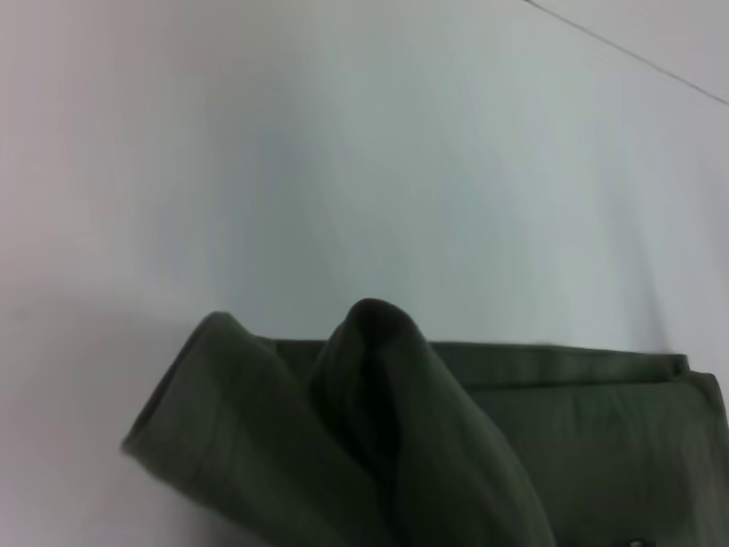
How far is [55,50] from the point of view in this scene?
25.5 cm

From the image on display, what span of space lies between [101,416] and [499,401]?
8.10 inches

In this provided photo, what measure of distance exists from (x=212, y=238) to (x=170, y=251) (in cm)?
2.0

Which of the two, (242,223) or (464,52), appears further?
(464,52)

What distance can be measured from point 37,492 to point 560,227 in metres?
0.350

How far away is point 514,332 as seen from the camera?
15.64 inches

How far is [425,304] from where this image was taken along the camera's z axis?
1.160ft

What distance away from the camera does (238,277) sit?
11.22 inches

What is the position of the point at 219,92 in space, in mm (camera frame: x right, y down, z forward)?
(-59, -80, 299)

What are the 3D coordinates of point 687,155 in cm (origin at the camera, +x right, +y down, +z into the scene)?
(30.0, -11.1, 63.6)

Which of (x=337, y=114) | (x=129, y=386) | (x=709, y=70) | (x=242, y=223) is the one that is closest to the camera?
(x=129, y=386)

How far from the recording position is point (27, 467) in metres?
0.219

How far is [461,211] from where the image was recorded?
1.287 ft

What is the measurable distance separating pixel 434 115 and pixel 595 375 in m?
0.187

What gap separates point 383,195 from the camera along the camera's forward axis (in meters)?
0.352

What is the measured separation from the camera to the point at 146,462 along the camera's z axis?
0.785 feet

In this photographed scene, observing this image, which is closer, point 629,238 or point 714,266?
point 629,238

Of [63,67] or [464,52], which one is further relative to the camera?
[464,52]

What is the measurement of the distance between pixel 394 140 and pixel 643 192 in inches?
10.94

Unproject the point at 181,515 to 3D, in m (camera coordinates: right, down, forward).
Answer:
(-0.062, 0.084, 0.248)

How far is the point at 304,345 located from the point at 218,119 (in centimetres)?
10.3

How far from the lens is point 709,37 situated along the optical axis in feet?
2.486

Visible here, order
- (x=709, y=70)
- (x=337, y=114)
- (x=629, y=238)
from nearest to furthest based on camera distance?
(x=337, y=114) < (x=629, y=238) < (x=709, y=70)
